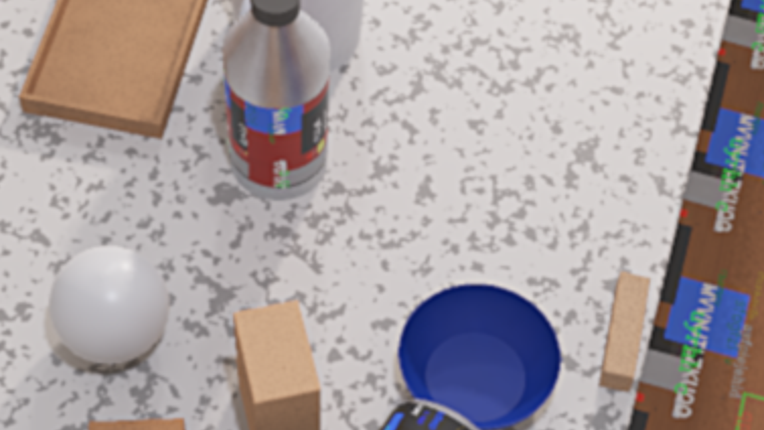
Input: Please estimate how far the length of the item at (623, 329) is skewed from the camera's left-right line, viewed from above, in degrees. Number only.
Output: 77
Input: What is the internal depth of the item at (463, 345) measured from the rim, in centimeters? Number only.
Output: 3
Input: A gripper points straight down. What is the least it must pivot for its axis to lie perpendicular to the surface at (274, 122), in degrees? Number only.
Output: 90
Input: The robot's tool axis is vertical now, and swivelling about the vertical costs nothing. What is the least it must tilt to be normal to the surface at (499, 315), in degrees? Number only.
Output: 55
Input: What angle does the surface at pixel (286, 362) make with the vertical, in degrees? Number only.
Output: 90
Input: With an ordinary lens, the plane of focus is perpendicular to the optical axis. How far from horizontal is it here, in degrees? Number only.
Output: 33
